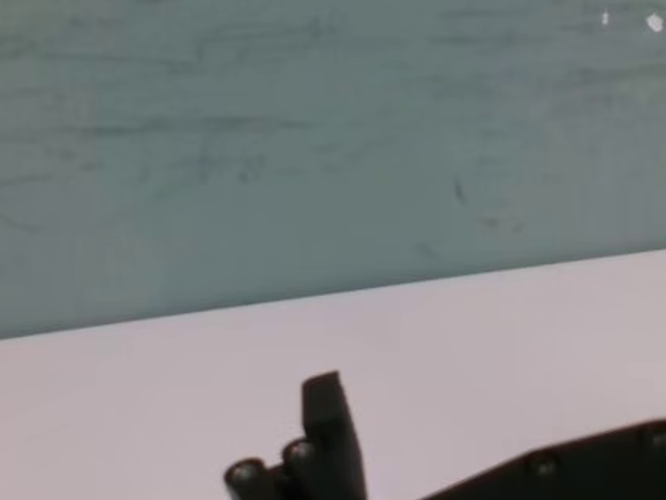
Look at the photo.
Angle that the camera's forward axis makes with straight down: 68°
